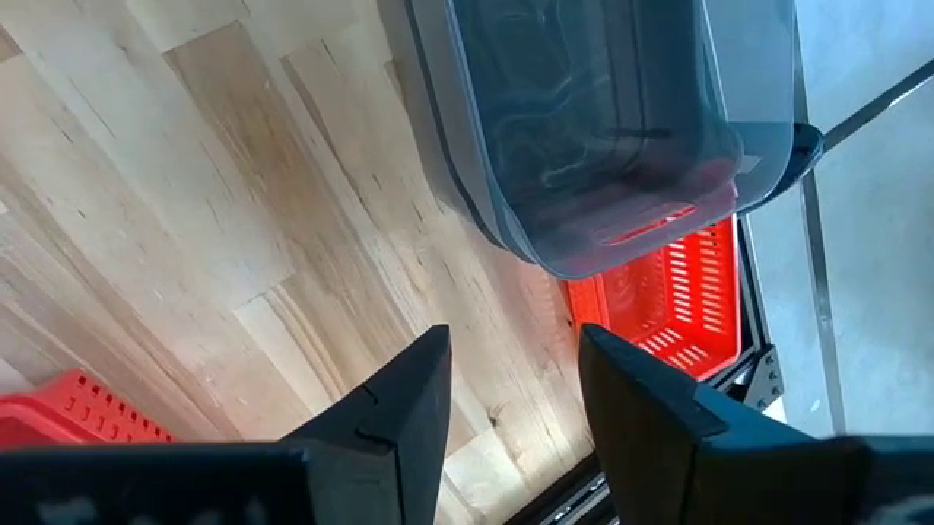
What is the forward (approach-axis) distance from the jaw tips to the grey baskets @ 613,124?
Roughly 22.2 cm.

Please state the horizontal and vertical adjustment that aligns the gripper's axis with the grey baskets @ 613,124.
It's 8.1 cm right and 3.3 cm up in the gripper's frame.

